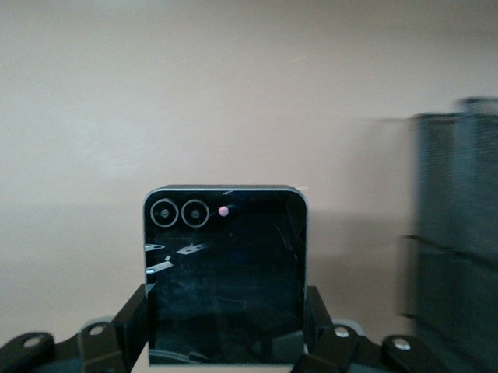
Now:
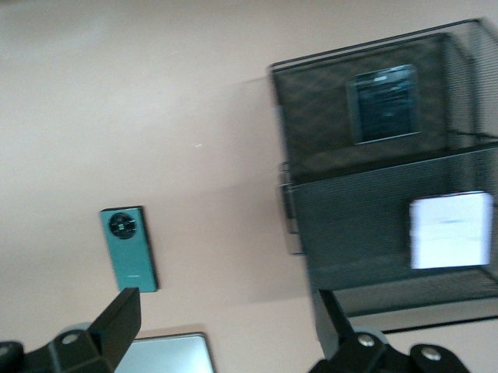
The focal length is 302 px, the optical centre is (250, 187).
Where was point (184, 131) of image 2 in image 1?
[287, 164]
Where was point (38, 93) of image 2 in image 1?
[81, 58]
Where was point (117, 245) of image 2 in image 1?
hidden
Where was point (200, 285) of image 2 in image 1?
out of view
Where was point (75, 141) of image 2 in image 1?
[114, 139]
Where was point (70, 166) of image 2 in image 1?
[91, 176]
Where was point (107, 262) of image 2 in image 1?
hidden
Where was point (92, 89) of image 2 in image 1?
[169, 74]
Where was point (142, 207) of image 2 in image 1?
hidden
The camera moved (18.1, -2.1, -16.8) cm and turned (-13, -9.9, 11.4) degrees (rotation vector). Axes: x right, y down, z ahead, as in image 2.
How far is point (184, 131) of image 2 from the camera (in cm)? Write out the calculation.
In image 1: (287, 164)
Lens distortion: small
Corrected for the turn = (287, 164) rotated by (13, 9.9, -11.4) degrees = (332, 78)
Parallax in x = 332 − 184 = 148 px
Pixels from centre = 332 − 250 = 82 px
Depth = (focal length × move right − pixels from centre × move ahead) / parallax = (302 × 18.1 − 82 × (-16.8)) / 148 = (5466.2 − (-1377.6)) / 148 = 6843.8 / 148 = 46.2 cm
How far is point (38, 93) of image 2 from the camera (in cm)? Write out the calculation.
In image 1: (81, 58)
Lens distortion: small
Corrected for the turn = (81, 58) rotated by (13, 9.9, -11.4) degrees = (100, 18)
Parallax in y = 18 − 93 = -75 px
Pixels from centre = 18 − 187 = -169 px
Depth = (focal length × move down − pixels from centre × move ahead) / parallax = (302 × (-2.1) − (-169) × (-16.8)) / (-75) = (-634.2 − 2839.2) / (-75) = -3473.4 / (-75) = 46.3 cm
